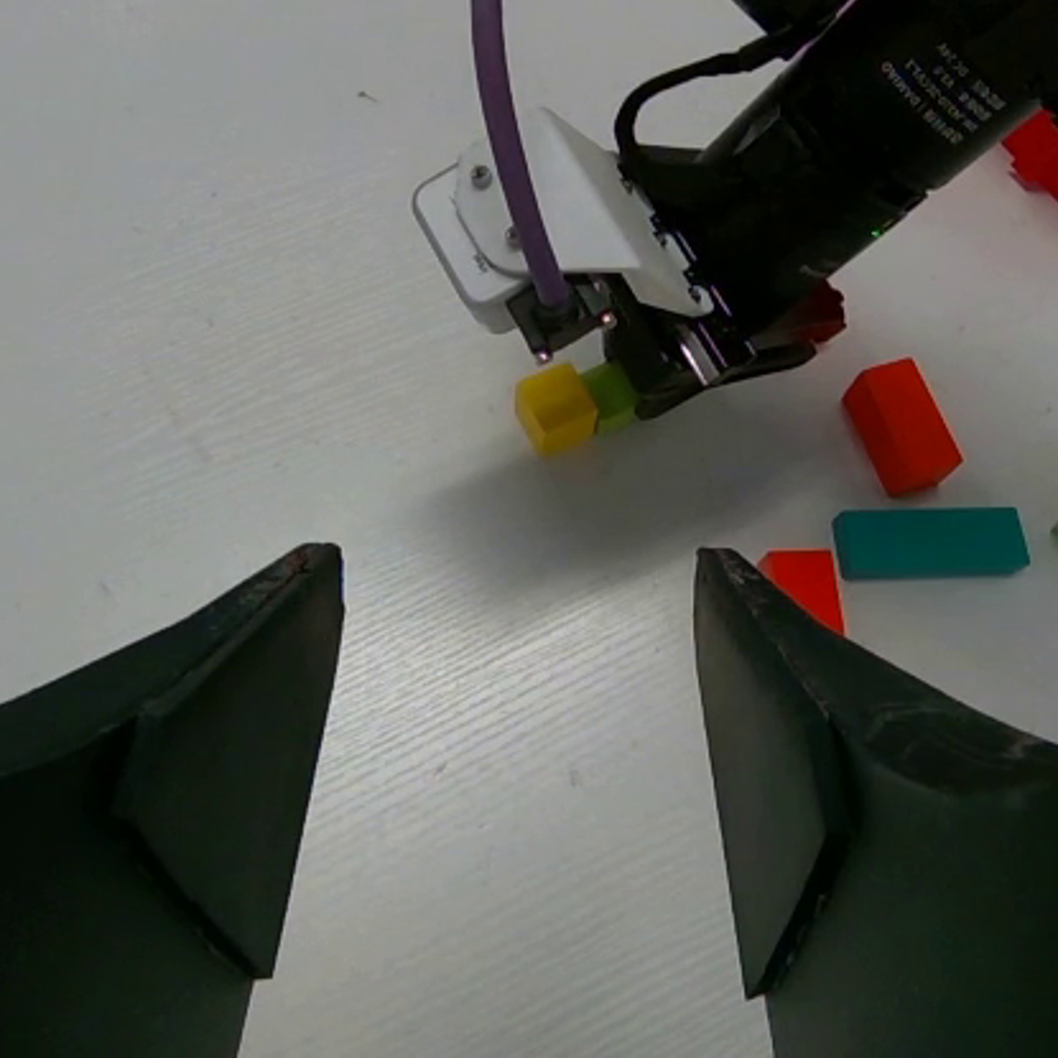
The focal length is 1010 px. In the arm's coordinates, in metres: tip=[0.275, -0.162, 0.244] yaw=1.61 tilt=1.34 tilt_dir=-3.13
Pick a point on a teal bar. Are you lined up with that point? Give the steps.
Teal bar: pixel (878, 541)
Where the gripper would land, going straight down: (465, 784)
Gap right in the image ≈ 0.161 m
Gap up in the image ≈ 0.094 m
Image right, in the arm's axes = (cos(yaw), sin(yaw)) = (cos(1.61), sin(1.61)) = (-0.039, 0.999)
Image up, in the arm's axes = (-sin(yaw), cos(yaw)) = (-0.999, -0.039)
Move = gap right × image right + gap up × image up = 0.161 × (-0.039, 0.999) + 0.094 × (-0.999, -0.039) = (-0.100, 0.157) m
New position = tip + move = (0.275, -0.162) + (-0.100, 0.157) = (0.175, -0.005) m
Length of the move = √((-0.100)² + 0.157²) = 0.186 m
Lined up (within 0.02 m)? 0.186 ≥ 0.02, so no
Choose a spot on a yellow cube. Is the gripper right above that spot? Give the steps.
Yellow cube: pixel (554, 396)
Where the gripper would land, going straight down: (465, 784)
Gap right in the image ≈ 0.029 m
Gap up in the image ≈ 0.145 m
Image right, in the arm's axes = (cos(yaw), sin(yaw)) = (cos(1.61), sin(1.61)) = (-0.039, 0.999)
Image up, in the arm's axes = (-sin(yaw), cos(yaw)) = (-0.999, -0.039)
Move = gap right × image right + gap up × image up = 0.029 × (-0.039, 0.999) + 0.145 × (-0.999, -0.039) = (-0.146, 0.023) m
New position = tip + move = (0.275, -0.162) + (-0.146, 0.023) = (0.129, -0.139) m
Length of the move = √((-0.146)² + 0.023²) = 0.148 m
Lined up (within 0.02 m)? 0.148 ≥ 0.02, so no
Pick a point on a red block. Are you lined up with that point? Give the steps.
Red block: pixel (893, 414)
Where the gripper would land, going straight down: (465, 784)
Gap right in the image ≈ 0.169 m
Gap up in the image ≈ 0.144 m
Image right, in the arm's axes = (cos(yaw), sin(yaw)) = (cos(1.61), sin(1.61)) = (-0.039, 0.999)
Image up, in the arm's axes = (-sin(yaw), cos(yaw)) = (-0.999, -0.039)
Move = gap right × image right + gap up × image up = 0.169 × (-0.039, 0.999) + 0.144 × (-0.999, -0.039) = (-0.150, 0.163) m
New position = tip + move = (0.275, -0.162) + (-0.150, 0.163) = (0.125, 0.001) m
Length of the move = √((-0.150)² + 0.163²) = 0.222 m
Lined up (within 0.02 m)? 0.222 ≥ 0.02, so no
